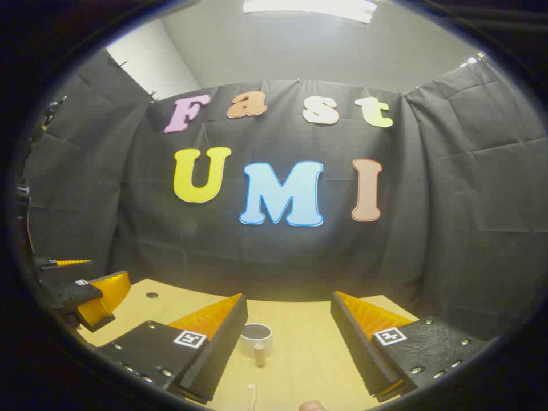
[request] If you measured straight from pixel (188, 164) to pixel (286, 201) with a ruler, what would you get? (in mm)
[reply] 541 mm
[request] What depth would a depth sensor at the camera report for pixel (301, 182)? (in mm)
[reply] 762 mm
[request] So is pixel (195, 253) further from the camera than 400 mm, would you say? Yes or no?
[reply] yes
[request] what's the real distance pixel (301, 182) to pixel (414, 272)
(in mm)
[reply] 742 mm
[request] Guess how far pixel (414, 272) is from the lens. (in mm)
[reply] 633 mm
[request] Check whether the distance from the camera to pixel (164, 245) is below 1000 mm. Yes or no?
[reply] yes
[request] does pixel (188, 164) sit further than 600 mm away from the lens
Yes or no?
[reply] yes
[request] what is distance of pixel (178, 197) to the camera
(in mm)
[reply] 810 mm
